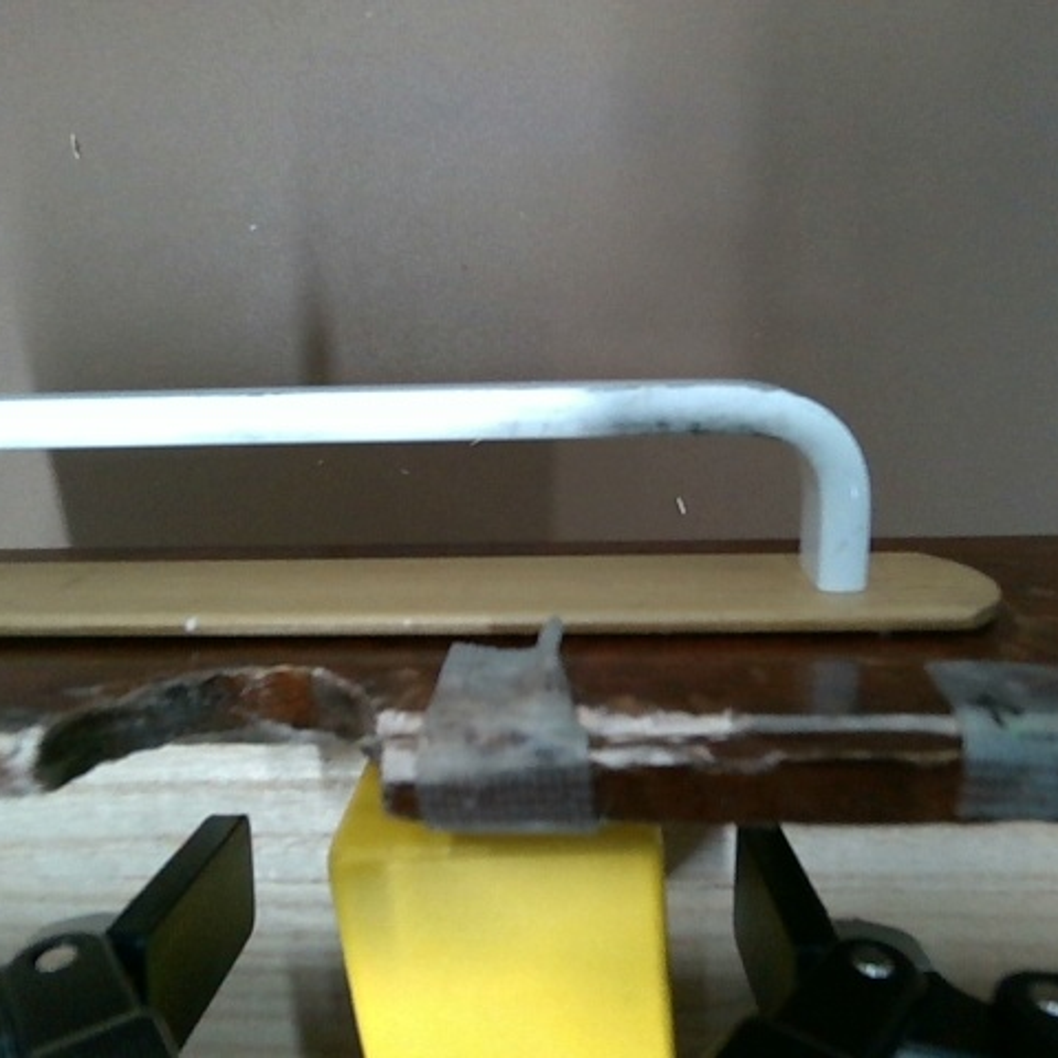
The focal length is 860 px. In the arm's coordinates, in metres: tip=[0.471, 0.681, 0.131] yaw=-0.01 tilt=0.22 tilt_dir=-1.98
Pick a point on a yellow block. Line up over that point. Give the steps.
Yellow block: at (503, 951)
Spot straight below the gripper: (502, 842)
Gap right in the image ~ 0.004 m
Gap up in the image ~ 0.005 m, after correcting for the viewing angle (in raw pixels, the point is below the landing spot)
Image right, in the arm's axes = (cos(yaw), sin(yaw)) = (cos(-0.01), sin(-0.01)) = (1.000, -0.010)
Image up, in the arm's axes = (-sin(yaw), cos(yaw)) = (0.010, 1.000)
Move = gap right * image right + gap up * image up = 0.004 * (1.000, -0.010) + 0.005 * (0.010, 1.000) = (0.004, 0.005) m
Goal = tip + move = (0.471, 0.681) + (0.004, 0.005) = (0.475, 0.686) m
Distance to move = sqrt(0.004**2 + 0.005**2) = 0.006 m
Already lined up (within 0.02 m)? 0.006 < 0.02, so yes
